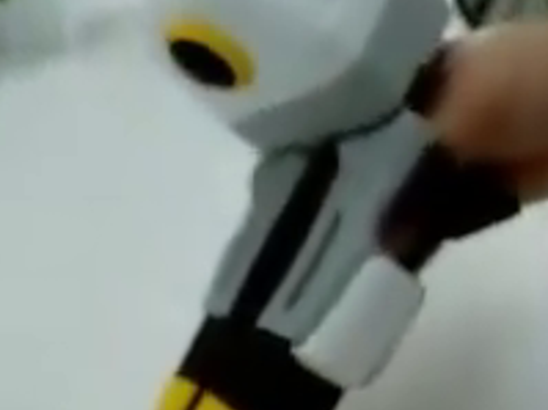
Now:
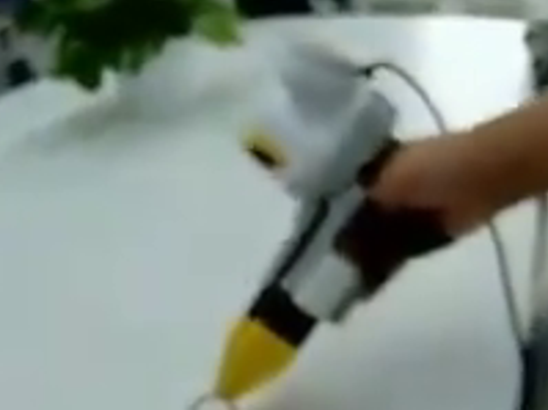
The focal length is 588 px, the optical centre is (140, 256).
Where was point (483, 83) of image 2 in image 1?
hidden
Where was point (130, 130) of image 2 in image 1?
out of view
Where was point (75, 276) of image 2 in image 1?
out of view
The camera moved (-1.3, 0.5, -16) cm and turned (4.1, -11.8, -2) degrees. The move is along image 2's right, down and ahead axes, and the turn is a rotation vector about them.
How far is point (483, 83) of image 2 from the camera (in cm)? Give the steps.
In image 1: hidden, so can't triangulate
Estimated depth ≈ 88.5 cm
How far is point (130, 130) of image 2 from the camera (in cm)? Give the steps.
In image 1: out of view, so can't triangulate
Estimated depth ≈ 91.9 cm
